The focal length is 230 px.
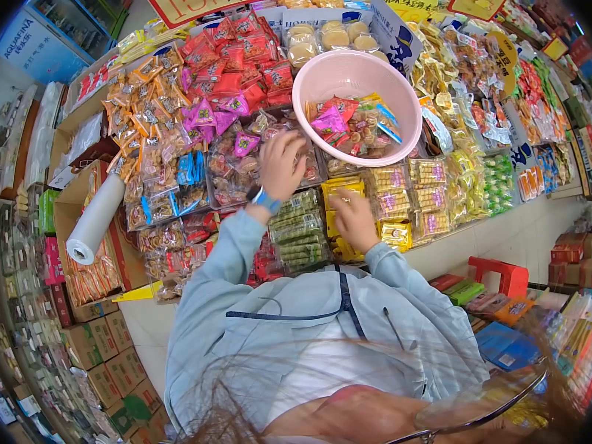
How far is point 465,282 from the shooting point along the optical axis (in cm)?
121.5

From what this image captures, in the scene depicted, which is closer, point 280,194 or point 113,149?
point 280,194

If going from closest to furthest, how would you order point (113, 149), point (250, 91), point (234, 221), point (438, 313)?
point (438, 313)
point (234, 221)
point (250, 91)
point (113, 149)

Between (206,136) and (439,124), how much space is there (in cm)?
67.7

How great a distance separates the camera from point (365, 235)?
0.470 metres

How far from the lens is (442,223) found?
0.521 m

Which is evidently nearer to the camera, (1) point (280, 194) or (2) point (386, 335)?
(2) point (386, 335)

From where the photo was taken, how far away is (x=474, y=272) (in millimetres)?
1375

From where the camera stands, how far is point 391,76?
0.473 metres

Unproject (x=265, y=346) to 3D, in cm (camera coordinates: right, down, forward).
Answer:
(-3.2, 13.1, 21.5)

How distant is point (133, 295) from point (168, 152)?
2.389 feet

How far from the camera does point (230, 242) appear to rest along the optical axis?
40.5 cm

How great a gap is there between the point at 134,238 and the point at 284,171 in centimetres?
60.4

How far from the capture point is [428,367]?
17.9cm

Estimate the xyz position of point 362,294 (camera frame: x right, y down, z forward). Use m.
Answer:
(0.096, 0.104, 0.308)

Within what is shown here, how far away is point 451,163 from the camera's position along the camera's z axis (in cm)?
53.8

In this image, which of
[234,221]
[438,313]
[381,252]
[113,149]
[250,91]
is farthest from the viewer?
[113,149]

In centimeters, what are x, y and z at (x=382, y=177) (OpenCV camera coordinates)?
(21.2, -11.0, 52.8)

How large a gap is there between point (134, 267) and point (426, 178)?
910 millimetres

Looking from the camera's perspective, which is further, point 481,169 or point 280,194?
point 481,169

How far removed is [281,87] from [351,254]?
1.599 ft

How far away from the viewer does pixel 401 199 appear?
536 mm

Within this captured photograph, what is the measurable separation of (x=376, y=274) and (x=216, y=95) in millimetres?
573
